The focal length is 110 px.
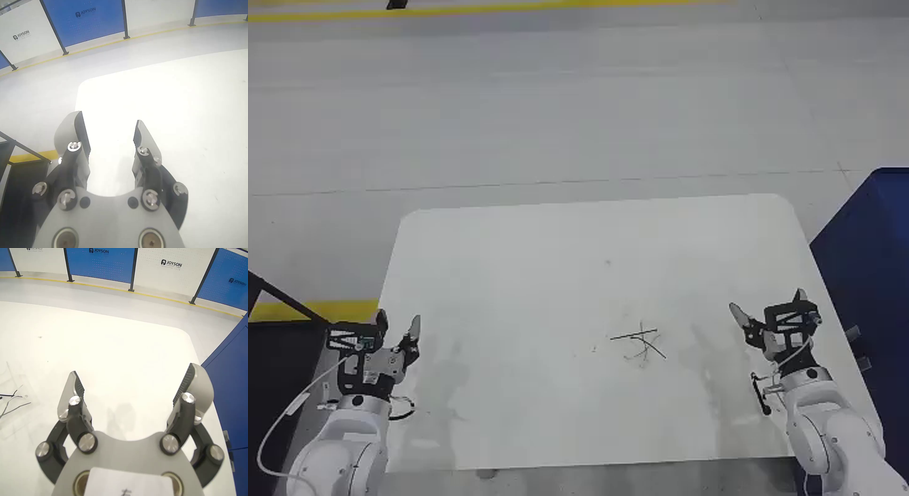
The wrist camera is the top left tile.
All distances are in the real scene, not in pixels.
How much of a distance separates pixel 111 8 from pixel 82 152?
3069 mm

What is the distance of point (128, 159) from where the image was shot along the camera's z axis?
9.64 inches

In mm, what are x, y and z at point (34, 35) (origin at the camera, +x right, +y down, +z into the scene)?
(-1933, -1939, 2118)

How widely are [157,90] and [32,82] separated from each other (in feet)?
8.477

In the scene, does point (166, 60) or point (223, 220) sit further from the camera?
point (166, 60)

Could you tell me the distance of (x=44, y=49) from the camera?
7.830 feet

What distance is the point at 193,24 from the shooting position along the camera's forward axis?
2582 millimetres

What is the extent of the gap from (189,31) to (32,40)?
3407 mm

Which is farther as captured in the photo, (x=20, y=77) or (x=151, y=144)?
(x=20, y=77)

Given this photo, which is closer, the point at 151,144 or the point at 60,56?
the point at 151,144

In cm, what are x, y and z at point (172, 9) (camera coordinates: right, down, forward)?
(105.3, -244.6, 235.8)

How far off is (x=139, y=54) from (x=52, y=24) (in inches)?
76.04

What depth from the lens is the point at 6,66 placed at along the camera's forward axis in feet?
8.106

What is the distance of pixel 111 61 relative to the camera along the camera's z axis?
6.585 feet

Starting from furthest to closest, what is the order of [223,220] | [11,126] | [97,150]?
1. [11,126]
2. [97,150]
3. [223,220]

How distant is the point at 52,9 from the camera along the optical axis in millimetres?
1876

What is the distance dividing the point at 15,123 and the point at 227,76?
84.43 inches

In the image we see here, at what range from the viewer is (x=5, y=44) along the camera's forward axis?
2.095 metres

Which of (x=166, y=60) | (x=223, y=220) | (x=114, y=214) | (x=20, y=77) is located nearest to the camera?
(x=114, y=214)

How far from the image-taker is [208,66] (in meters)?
0.410

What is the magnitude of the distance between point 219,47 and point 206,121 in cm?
239.7

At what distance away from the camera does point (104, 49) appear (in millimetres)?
2378

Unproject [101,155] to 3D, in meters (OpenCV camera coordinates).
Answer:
(-0.051, 0.071, 0.256)
